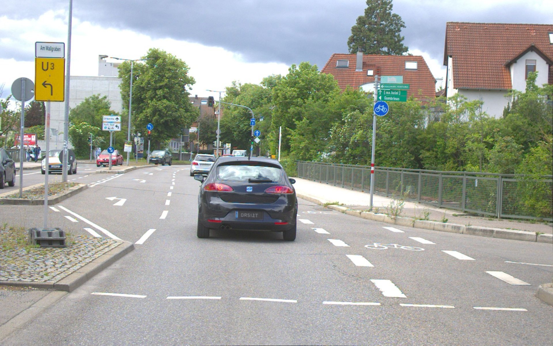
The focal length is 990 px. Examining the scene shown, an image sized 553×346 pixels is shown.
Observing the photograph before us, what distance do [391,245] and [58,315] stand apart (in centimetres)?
940

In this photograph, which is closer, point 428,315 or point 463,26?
point 428,315

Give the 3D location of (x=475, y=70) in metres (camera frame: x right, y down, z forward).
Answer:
(13.85, -6.77, 67.87)

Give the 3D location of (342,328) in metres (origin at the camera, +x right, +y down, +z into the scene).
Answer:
(0.60, 1.40, 8.74)

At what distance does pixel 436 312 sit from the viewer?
388 inches

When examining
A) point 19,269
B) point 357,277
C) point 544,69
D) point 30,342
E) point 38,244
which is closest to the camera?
point 30,342

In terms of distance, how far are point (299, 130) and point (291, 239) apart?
50.0 m

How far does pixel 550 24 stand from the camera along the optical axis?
71.9 m

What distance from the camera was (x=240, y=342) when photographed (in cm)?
800

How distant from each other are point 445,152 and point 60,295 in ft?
167

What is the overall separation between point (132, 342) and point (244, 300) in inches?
98.5

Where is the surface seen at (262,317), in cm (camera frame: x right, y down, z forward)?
(-11, 136, 912)

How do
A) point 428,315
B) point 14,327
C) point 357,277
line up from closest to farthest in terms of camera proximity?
point 14,327
point 428,315
point 357,277

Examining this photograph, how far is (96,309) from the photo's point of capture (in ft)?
30.2

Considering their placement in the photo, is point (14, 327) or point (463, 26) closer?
point (14, 327)

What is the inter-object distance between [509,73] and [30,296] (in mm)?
61204

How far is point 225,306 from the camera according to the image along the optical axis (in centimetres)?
968

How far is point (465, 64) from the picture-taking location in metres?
68.5

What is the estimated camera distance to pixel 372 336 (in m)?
8.41

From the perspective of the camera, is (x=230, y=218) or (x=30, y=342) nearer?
(x=30, y=342)

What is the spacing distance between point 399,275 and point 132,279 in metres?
3.59

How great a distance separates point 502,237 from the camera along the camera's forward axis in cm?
1993

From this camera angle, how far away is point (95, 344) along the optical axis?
7.73 metres
